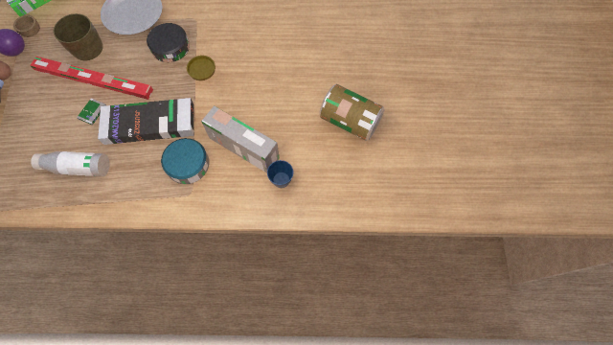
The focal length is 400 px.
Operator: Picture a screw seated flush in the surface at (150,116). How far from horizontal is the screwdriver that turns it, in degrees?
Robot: ~90°
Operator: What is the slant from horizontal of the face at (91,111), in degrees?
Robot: ~1°
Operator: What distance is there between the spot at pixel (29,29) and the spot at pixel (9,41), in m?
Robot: ~0.06 metres
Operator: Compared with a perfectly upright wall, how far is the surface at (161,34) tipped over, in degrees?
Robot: ~90°
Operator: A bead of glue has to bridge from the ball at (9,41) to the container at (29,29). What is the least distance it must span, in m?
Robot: ~0.01 metres
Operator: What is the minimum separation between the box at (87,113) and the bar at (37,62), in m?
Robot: ~0.03 metres
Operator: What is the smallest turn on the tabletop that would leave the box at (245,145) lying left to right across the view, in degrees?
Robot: ~32°
